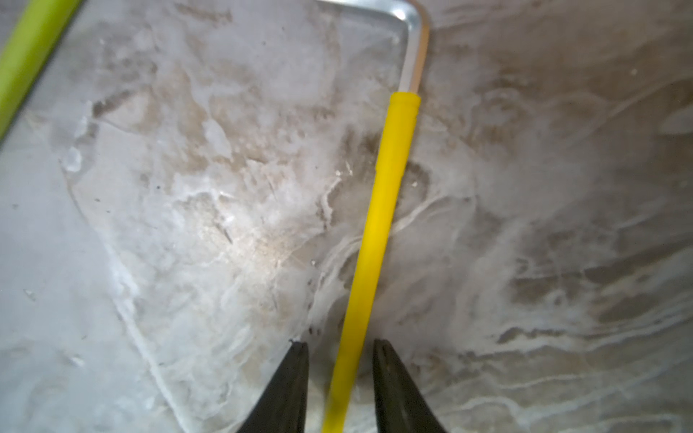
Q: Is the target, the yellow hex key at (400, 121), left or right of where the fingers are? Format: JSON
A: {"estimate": "right"}
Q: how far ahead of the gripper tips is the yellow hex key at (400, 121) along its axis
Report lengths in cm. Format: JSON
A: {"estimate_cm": 1.7}
